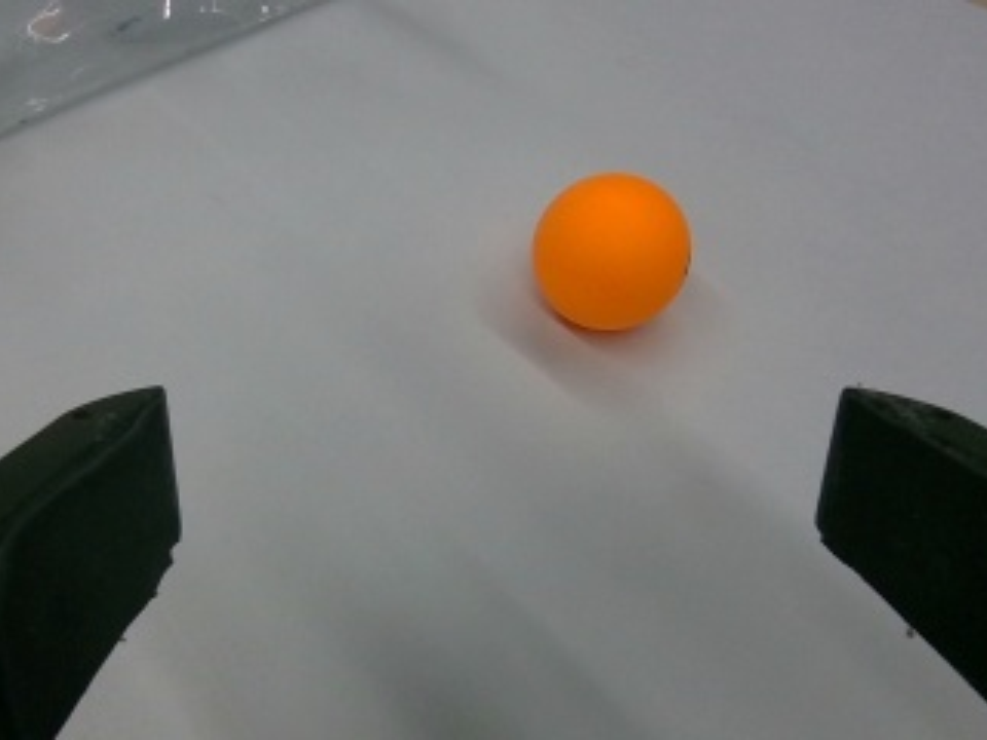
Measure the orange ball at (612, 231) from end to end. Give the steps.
Real span ≈ 3.9 cm
Endpoints: (612, 174), (612, 331)
Apparent span = 331 − 174 = 157 px
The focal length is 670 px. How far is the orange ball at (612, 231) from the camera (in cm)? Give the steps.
Distance = focal length × real span ÷ apparent span = 670 × 3.9 ÷ 157 = 16.6 cm
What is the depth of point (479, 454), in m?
0.163
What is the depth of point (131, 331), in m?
0.181
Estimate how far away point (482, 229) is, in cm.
20.4
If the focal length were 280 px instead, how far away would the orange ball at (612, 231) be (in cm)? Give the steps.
Distance = focal length × real span ÷ apparent span = 280 × 3.9 ÷ 157 = 7.0 cm
